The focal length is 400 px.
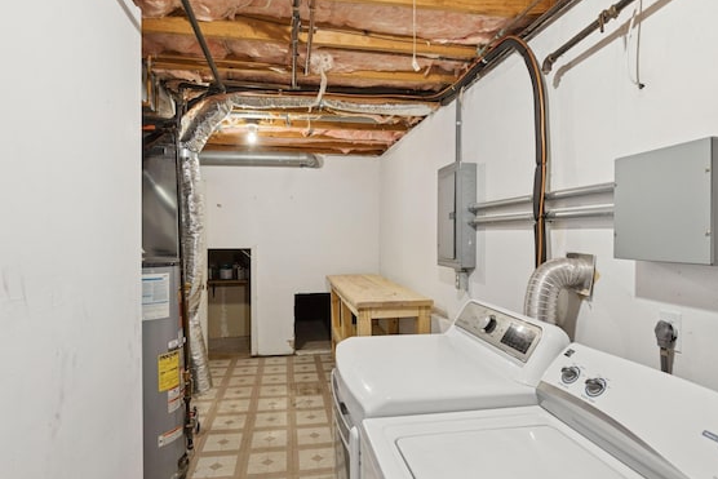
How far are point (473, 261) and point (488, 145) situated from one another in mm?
645

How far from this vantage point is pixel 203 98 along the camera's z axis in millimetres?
2678

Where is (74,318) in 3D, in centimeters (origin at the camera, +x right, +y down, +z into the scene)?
(-76, 21, 108)

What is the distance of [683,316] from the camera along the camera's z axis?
1.09m

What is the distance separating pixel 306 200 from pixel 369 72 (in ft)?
7.64

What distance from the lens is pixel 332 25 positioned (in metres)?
1.96

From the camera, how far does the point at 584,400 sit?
1087 mm

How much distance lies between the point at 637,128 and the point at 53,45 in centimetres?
162

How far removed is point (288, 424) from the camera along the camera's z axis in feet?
9.72

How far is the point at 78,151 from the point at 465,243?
183 centimetres

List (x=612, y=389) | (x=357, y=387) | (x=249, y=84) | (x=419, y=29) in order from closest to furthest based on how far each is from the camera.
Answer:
(x=612, y=389)
(x=357, y=387)
(x=419, y=29)
(x=249, y=84)

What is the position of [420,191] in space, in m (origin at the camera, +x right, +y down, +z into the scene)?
(0.51, -0.39, 3.32)

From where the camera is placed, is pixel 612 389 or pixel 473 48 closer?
pixel 612 389

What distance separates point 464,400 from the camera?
49.2 inches

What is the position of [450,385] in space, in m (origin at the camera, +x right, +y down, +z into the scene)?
(0.30, 0.47, 1.30)

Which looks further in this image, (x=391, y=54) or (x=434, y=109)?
(x=434, y=109)

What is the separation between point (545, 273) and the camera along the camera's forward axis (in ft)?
4.82

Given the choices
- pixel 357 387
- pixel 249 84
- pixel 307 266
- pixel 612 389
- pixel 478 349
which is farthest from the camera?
pixel 307 266

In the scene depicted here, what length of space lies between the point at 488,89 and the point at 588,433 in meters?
1.71

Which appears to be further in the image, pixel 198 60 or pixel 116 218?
pixel 198 60

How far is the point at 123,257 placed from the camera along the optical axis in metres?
1.40

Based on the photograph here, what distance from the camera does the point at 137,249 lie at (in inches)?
60.2

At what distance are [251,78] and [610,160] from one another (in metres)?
2.12
